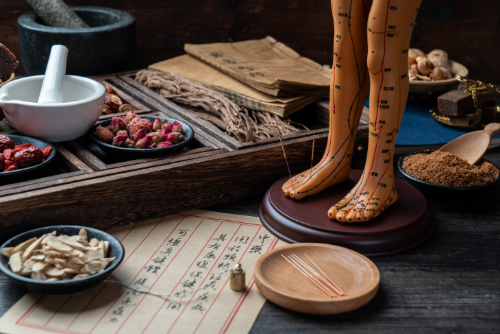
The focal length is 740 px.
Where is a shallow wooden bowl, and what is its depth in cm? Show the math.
Location: (309, 293)
Edges: (254, 276), (379, 281)
Span in the image = √((379 - 254)² + (281 - 276)²) = 125 px
Actual span ≈ 10.3 cm
Depth = focal length × actual span / span in the image = 740 × 10.3 / 125 = 61.0 cm
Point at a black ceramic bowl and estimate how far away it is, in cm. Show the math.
Location: (143, 151)
Edges: (96, 143), (194, 136)
Span in the image = √((194 - 96)² + (143 - 136)²) = 98 px
Actual span ≈ 9.3 cm
Depth = focal length × actual span / span in the image = 740 × 9.3 / 98 = 70.2 cm
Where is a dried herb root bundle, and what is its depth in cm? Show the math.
Location: (215, 107)
Edges: (137, 74), (307, 129)
Span in the image = √((307 - 137)² + (129 - 74)²) = 179 px
Actual span ≈ 20.2 cm
Depth = focal length × actual span / span in the image = 740 × 20.2 / 179 = 83.5 cm
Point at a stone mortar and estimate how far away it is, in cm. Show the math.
Location: (81, 42)
Edges: (20, 44), (135, 40)
Span in the image = √((135 - 20)² + (44 - 40)²) = 115 px
Actual span ≈ 14.0 cm
Depth = focal length × actual span / span in the image = 740 × 14.0 / 115 = 90.1 cm
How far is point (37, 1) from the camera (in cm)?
88.0
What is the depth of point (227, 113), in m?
0.81
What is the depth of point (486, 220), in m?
0.71
